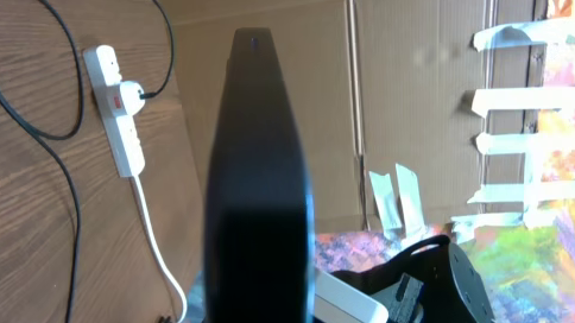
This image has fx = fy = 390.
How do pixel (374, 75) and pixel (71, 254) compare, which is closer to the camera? Pixel (71, 254)
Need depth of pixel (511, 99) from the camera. 92.7 cm
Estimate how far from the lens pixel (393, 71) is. 92.1 cm
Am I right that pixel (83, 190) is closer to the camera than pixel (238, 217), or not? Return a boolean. False
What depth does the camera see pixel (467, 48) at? 89.7 cm
